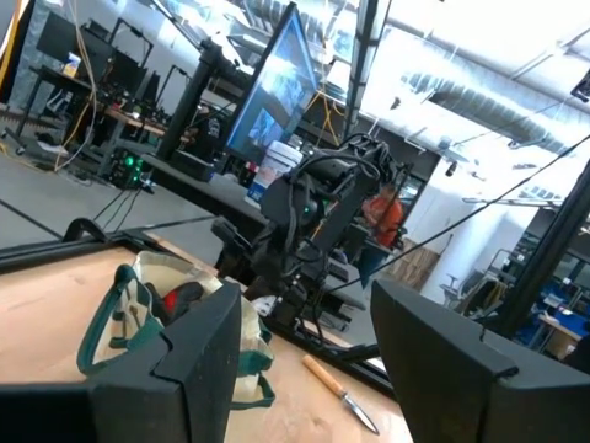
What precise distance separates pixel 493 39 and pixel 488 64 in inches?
10.72

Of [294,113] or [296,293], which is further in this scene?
[294,113]

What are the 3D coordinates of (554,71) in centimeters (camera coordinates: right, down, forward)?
(251.4, -145.1, 403.5)

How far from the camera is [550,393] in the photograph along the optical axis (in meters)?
0.050

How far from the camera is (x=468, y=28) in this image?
4033mm

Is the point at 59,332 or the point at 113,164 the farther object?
the point at 113,164

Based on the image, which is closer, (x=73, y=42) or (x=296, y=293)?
(x=296, y=293)

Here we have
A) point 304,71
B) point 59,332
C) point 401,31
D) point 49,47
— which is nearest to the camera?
point 59,332

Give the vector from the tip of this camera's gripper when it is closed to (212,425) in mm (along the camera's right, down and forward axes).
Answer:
(-18, 18, -36)

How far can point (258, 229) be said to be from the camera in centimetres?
111.7

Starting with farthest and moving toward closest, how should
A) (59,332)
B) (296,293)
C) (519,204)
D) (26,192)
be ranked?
(519,204) → (26,192) → (296,293) → (59,332)

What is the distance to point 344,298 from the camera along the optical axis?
1113 millimetres

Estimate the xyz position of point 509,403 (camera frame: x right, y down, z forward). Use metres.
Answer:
(0.029, 0.025, 0.056)

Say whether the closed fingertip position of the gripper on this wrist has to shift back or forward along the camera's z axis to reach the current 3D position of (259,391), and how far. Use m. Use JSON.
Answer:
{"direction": "forward", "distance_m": 0.233}

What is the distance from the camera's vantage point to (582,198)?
2.350 ft

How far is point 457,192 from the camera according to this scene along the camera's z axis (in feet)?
16.908

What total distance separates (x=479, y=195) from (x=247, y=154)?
4.611 meters

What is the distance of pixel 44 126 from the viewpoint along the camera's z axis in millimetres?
4055

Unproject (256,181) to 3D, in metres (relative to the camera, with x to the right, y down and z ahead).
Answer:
(-0.122, -0.124, 1.231)

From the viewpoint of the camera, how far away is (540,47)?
3.897m

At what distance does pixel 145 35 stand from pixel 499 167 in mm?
4542

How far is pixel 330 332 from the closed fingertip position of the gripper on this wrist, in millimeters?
836

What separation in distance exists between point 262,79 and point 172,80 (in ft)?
13.453

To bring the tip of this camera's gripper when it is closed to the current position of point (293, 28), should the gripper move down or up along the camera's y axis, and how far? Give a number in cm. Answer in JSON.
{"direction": "up", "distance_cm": 55.0}

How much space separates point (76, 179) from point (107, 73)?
1.169 meters

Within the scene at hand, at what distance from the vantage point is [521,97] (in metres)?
4.287

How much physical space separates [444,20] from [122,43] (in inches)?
137.85
